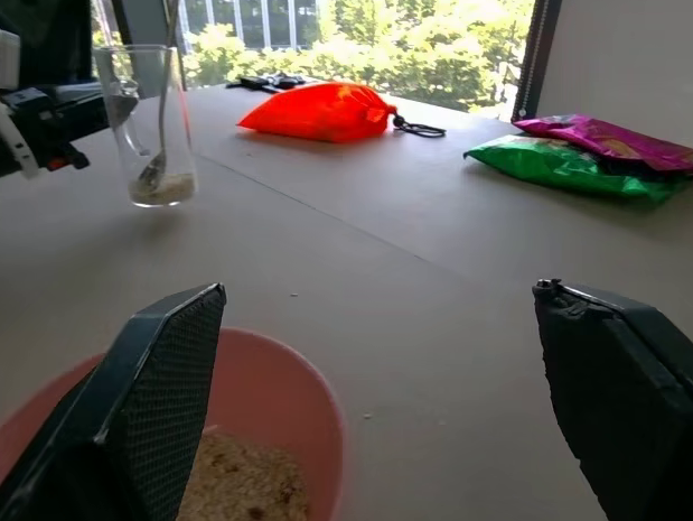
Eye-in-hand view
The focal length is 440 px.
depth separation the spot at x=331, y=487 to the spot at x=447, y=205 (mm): 275
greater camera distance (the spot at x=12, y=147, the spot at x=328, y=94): spot at x=328, y=94
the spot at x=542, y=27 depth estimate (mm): 724
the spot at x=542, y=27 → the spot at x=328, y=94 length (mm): 404
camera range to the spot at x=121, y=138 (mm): 365
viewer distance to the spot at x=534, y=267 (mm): 340
